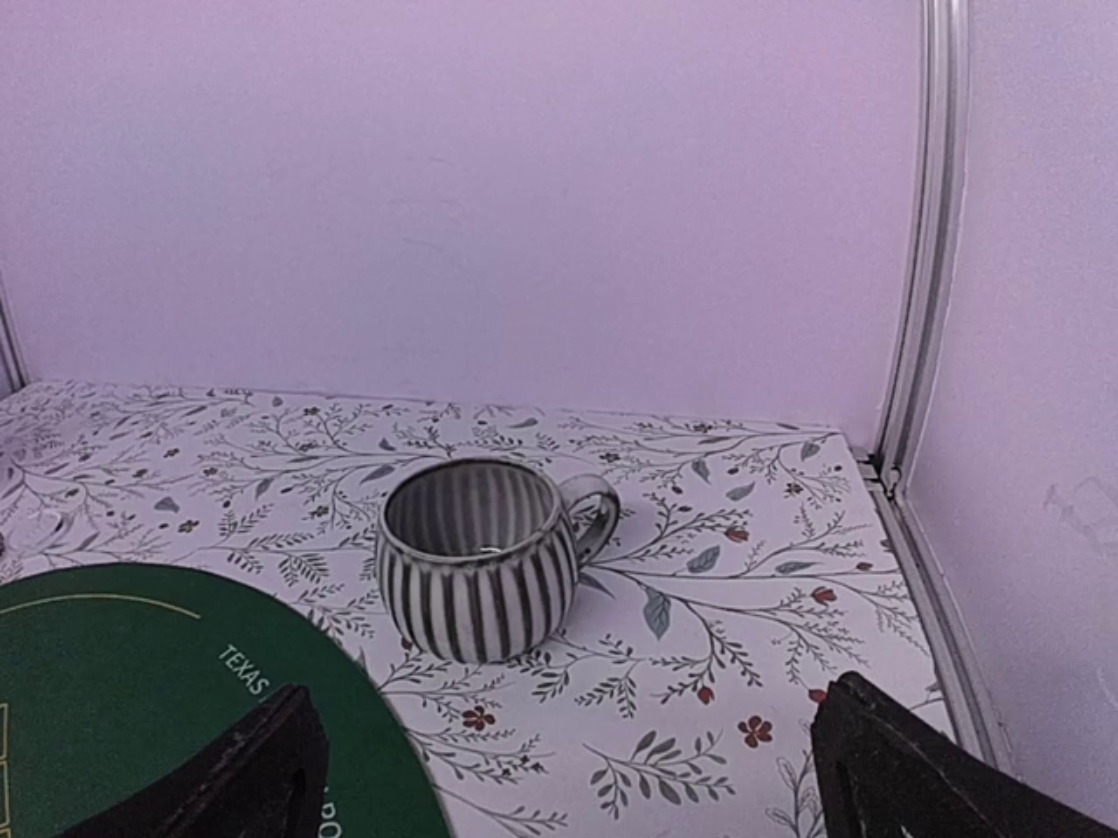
the ribbed grey cup at [476, 559] physical width:
9.3cm
Euclidean the round green mat at [140, 699]–the ribbed grey cup at [476, 559]:
20.6cm
